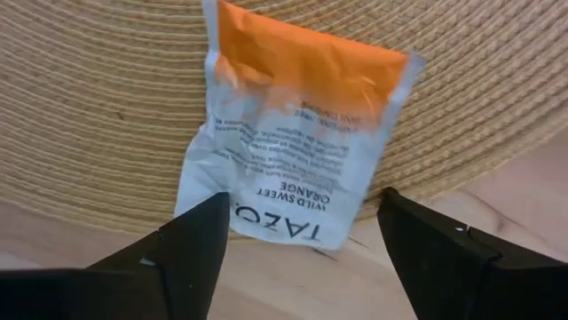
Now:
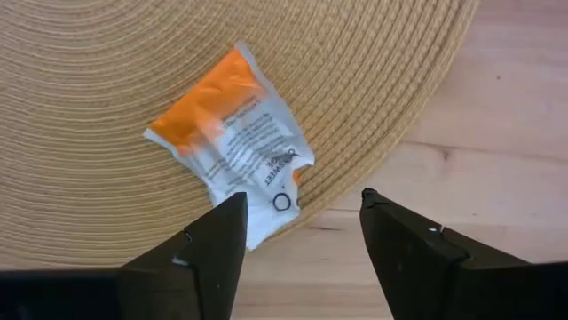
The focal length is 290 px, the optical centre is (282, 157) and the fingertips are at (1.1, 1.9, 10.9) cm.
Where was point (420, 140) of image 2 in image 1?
[481, 197]
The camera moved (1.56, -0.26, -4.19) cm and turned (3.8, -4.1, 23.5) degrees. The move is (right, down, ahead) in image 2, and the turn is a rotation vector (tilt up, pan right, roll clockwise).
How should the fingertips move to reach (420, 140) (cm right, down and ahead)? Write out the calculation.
Match in image 1: (481, 197)
Lens distortion: small
With the camera's turn undone = (481, 197) rotated by (-3.8, 4.1, -23.5) degrees = (517, 127)
Parallax in x = 517 - 420 = 97 px
Pixels from centre = 517 - 282 = 235 px
Depth = (focal length * move right - pixels from centre * move ahead) / parallax = (290 * 1.56 - 235 * (-4.19)) / 97 = (452.4 - (-984.65)) / 97 = 1437.05 / 97 = 14.8 cm
Right of the camera = (x - centre x) * depth / focal length = (420 - 282) * 14.8 / 290 = 7.0 cm
Down from the camera = (y - centre y) * depth / focal length = (140 - 157) * 14.8 / 290 = -0.9 cm
Offset = (right, down, depth) - fingertips = (7.0, -0.9, 14.8) - (1.1, 1.9, 10.9) = (5.9, -2.8, 3.9) cm
Is that point where the fingertips would close? no
